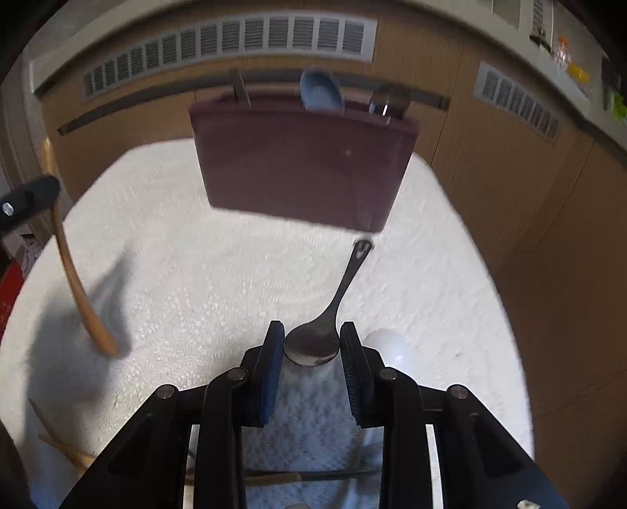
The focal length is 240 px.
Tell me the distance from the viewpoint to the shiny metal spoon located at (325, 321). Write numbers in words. Fifteen centimetres
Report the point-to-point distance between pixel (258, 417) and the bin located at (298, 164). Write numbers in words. Seventeen centimetres
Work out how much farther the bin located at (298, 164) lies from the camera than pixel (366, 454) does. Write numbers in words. Seven centimetres
